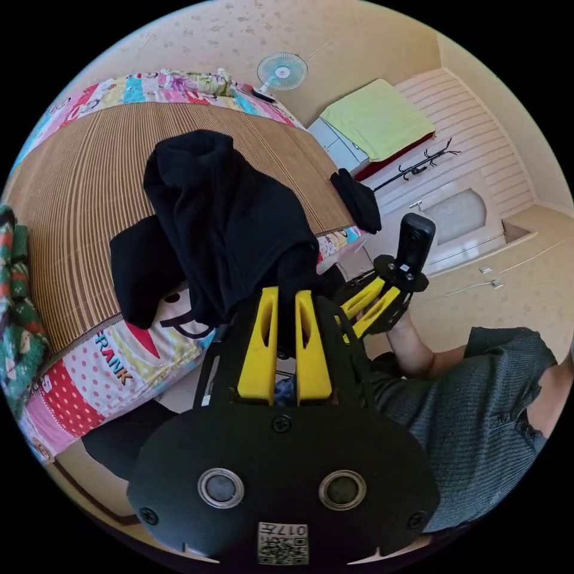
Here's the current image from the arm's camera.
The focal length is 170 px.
depth at point x=397, y=226 (m): 2.04
depth of point x=362, y=233 (m): 0.89
depth to point x=358, y=195 (m): 0.85
point x=338, y=152 z-depth (m): 1.60
point x=327, y=208 depth value (m): 0.73
measured depth of point x=363, y=169 (m): 1.72
distance between point x=362, y=233 and point x=338, y=152 (m): 1.58
